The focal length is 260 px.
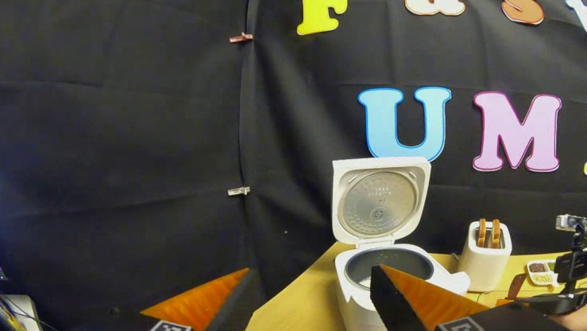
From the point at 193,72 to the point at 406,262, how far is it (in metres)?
0.975

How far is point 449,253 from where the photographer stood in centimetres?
77.5

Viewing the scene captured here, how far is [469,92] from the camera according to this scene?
683 millimetres

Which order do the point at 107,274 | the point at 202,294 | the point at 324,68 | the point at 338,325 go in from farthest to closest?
1. the point at 324,68
2. the point at 107,274
3. the point at 338,325
4. the point at 202,294

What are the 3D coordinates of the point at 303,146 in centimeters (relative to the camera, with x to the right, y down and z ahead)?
(3.7, -8.3, 99.4)

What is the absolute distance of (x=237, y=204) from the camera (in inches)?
41.41

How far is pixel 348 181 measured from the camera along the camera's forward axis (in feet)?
1.789

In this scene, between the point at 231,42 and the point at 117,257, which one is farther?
the point at 231,42

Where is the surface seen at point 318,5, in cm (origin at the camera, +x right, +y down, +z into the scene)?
(9.9, -76.5, 87.6)

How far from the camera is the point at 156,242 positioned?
72.9 cm

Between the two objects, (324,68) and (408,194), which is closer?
(408,194)

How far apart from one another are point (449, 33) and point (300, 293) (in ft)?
3.568

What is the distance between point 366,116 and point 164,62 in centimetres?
75.3

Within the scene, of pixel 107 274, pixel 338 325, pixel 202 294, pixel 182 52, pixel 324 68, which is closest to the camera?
pixel 202 294

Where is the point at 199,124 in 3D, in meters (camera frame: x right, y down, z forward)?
(-0.347, -0.168, 0.880)

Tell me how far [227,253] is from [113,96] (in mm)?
804

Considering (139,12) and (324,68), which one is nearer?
(139,12)

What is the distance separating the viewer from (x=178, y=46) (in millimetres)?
757

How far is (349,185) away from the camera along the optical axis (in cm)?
55.2

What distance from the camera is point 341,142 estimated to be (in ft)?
3.064

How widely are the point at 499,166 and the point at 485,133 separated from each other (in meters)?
0.140

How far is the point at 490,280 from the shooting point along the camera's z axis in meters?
0.446

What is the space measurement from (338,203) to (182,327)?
20.37 inches
